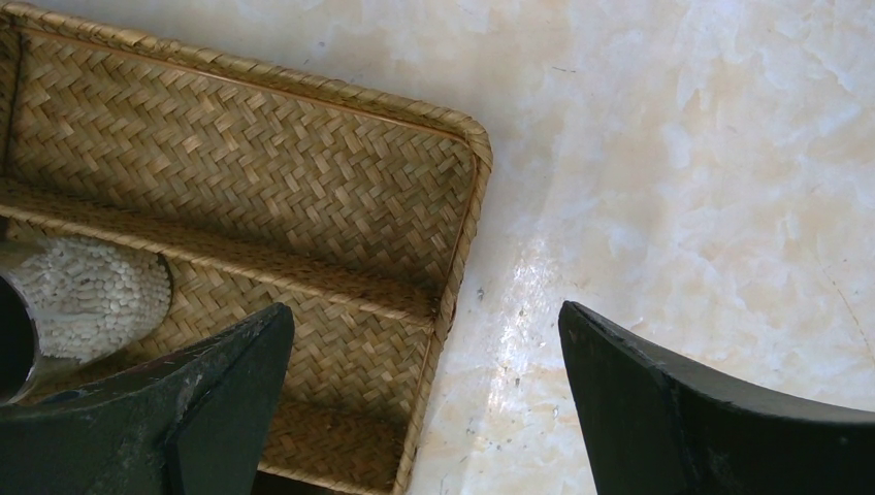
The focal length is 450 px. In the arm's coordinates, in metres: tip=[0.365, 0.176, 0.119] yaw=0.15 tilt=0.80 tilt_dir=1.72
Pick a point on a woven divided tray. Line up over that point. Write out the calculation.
Woven divided tray: pixel (293, 179)
Where the gripper would land: (429, 274)
Offset right in the picture ~ -0.074 m
Offset up in the picture ~ 0.052 m
Picture right, in the arm's axes = (cos(yaw), sin(yaw)) = (cos(0.15), sin(0.15)) = (0.989, 0.149)
Picture up, in the arm's axes = (-sin(yaw), cos(yaw)) = (-0.149, 0.989)
Move = offset right * picture right + offset up * picture up = -0.074 * (0.989, 0.149) + 0.052 * (-0.149, 0.989) = (-0.081, 0.040) m
New position = tip + move = (0.365, 0.176) + (-0.081, 0.040) = (0.284, 0.216) m
Distance to move = sqrt((-0.081)**2 + 0.040**2) = 0.090 m
Lined up already (within 0.02 m)? 0.090 >= 0.02, so no
